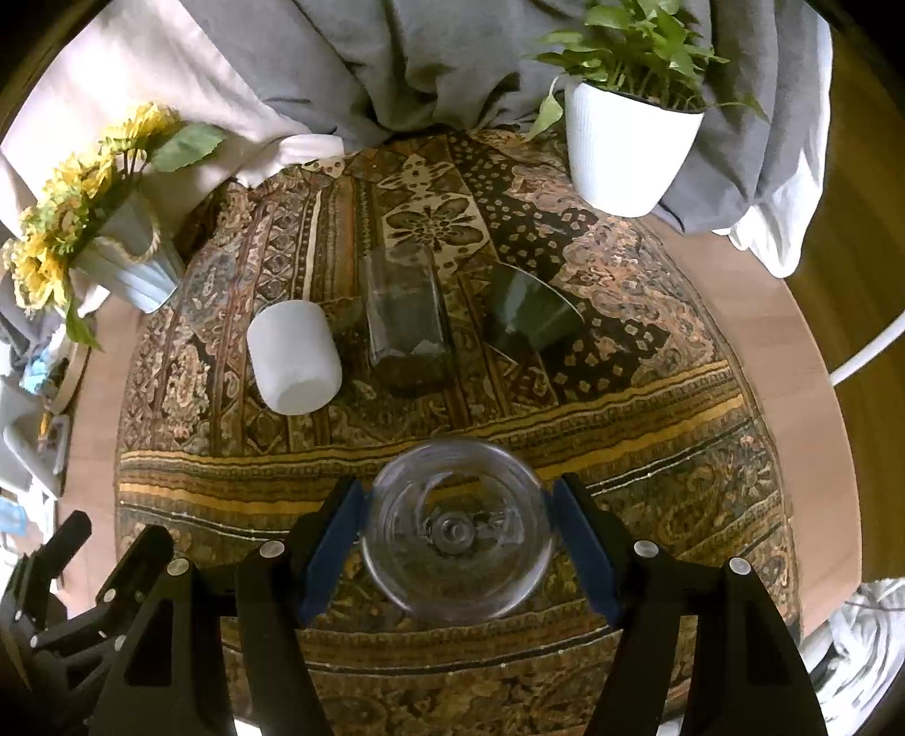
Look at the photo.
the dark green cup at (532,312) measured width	6.1 centimeters
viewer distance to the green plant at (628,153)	23.9 centimeters
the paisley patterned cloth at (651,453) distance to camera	22.1 centimeters
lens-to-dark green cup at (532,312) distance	21.7 centimeters
